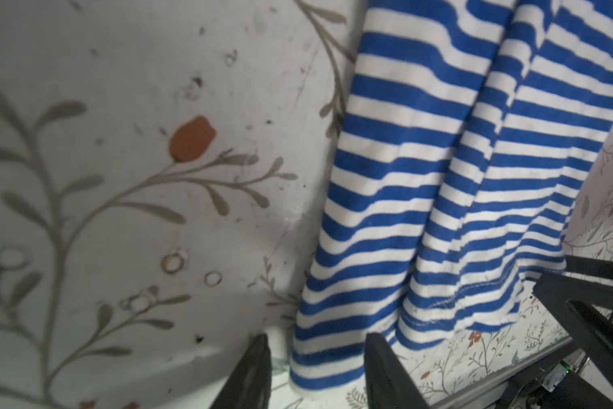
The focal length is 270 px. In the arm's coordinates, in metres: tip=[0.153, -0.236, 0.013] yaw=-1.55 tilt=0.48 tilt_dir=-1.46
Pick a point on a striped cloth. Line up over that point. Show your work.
Striped cloth: at (507, 44)
Where the gripper would land: (320, 350)
Gap right in the picture: about 0.063 m
Gap up in the picture: about 0.090 m
Picture right, in the arm's axes = (cos(yaw), sin(yaw)) = (cos(-1.55), sin(-1.55)) = (0.021, -1.000)
Picture up, in the arm's axes = (-sin(yaw), cos(yaw)) = (1.000, 0.021)
Move = gap right * picture right + gap up * picture up = 0.063 * (0.021, -1.000) + 0.090 * (1.000, 0.021) = (0.091, -0.061) m
Goal = tip + move = (0.153, -0.236) + (0.091, -0.061) = (0.244, -0.297) m
Length of the move = sqrt(0.091^2 + (-0.061)^2) = 0.110 m
Already lined up (within 0.02 m)? 0.110 >= 0.02, so no
